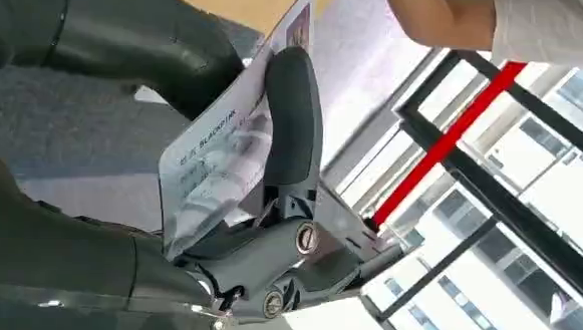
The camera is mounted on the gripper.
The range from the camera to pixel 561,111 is 3.11 m.
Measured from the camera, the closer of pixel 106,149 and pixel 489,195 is pixel 106,149.
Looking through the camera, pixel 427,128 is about 3.55 m away.
